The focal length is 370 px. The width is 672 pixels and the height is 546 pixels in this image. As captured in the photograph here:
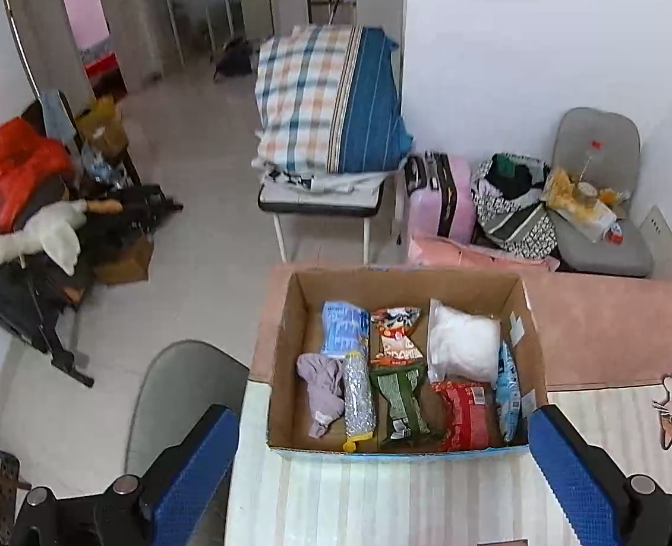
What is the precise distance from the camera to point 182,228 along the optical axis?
5.956ft

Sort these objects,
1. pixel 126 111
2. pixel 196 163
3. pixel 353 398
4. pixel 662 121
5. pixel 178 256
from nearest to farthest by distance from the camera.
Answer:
1. pixel 353 398
2. pixel 662 121
3. pixel 178 256
4. pixel 196 163
5. pixel 126 111

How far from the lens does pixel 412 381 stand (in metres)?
0.46

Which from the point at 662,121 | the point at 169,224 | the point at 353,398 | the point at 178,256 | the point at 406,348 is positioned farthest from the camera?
the point at 169,224

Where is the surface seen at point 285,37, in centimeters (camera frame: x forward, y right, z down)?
(116.1, -21.6, -89.0)

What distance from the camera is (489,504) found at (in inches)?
14.98

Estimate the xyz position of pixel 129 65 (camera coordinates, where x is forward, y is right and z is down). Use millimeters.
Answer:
(3271, -2487, -2448)

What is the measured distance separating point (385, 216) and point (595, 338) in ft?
4.27

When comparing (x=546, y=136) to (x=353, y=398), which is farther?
(x=546, y=136)

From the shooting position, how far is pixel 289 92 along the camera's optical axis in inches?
43.95

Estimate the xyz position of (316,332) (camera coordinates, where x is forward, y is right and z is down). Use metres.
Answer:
(0.562, -0.030, 0.092)

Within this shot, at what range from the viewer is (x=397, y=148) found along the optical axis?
3.729ft

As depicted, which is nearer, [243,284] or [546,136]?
[546,136]

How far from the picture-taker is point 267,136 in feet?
3.86

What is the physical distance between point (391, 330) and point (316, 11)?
3746 mm

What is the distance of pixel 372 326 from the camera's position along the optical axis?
567 mm

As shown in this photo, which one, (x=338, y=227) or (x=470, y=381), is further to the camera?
(x=338, y=227)

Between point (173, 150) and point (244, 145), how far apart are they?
1.948 ft

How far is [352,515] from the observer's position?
1.299 ft

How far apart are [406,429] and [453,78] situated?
3.544ft

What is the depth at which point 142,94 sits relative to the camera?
3325 millimetres

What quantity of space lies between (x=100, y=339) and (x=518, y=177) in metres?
1.91

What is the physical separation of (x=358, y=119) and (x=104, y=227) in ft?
4.11
